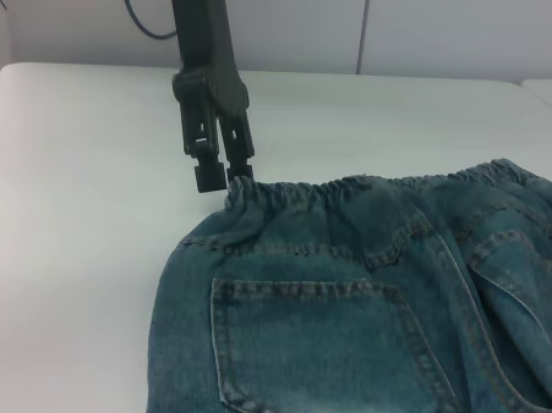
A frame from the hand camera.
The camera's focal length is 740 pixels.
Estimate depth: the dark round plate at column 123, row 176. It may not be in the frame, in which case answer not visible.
not visible
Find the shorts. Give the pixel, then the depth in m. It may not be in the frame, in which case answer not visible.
column 380, row 187, 0.517 metres
